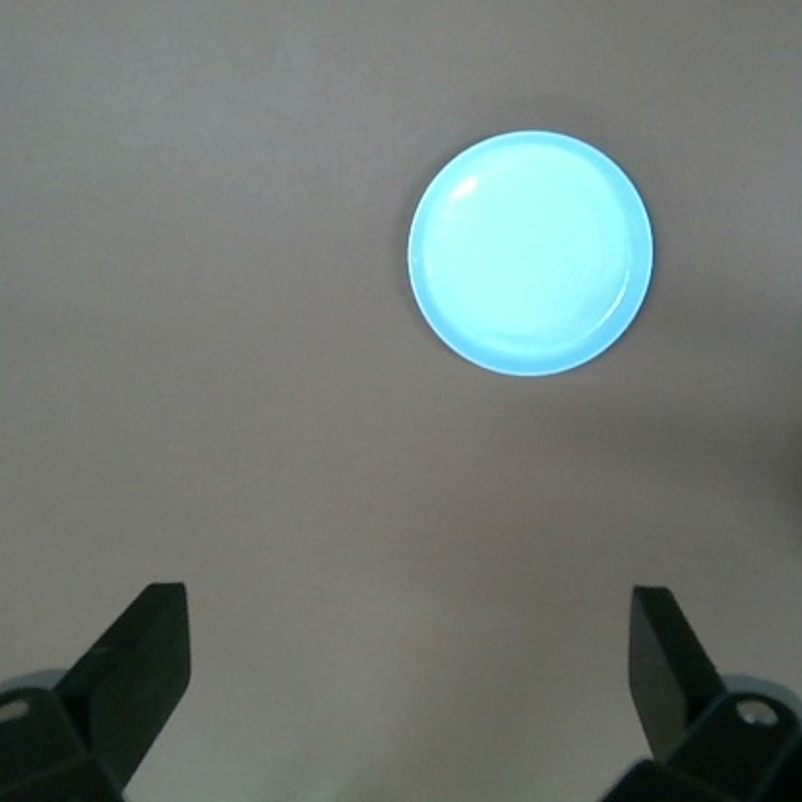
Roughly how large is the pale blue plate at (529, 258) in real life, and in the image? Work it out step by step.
Real size ≈ 18.6 cm
Edge pixels: (409, 253), (653, 253)
Size in the image = 653 − 409 = 244 px
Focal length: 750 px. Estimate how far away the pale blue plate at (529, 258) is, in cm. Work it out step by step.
Distance = focal length × real size ÷ size in the image = 750 × 18.6 ÷ 244 = 57.2 cm
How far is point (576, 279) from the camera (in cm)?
58.5
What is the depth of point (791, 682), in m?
0.64
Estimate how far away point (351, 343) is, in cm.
61.5
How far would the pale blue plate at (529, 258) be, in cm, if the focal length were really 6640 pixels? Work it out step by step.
Distance = focal length × real size ÷ size in the image = 6640 × 18.6 ÷ 244 = 506.2 cm
